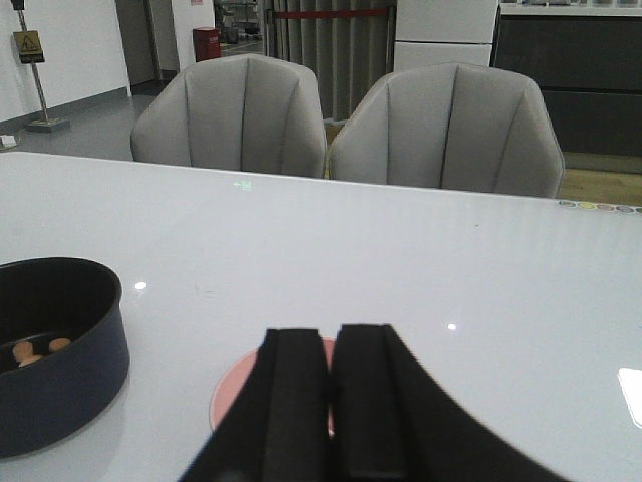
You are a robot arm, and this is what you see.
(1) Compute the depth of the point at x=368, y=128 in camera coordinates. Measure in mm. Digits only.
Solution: 1120
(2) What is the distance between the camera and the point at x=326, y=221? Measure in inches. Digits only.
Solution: 30
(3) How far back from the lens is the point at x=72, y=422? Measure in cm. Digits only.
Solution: 40
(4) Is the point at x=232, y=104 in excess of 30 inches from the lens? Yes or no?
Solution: Yes
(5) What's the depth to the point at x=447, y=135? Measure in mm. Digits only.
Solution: 1138
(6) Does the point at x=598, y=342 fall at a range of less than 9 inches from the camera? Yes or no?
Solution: No
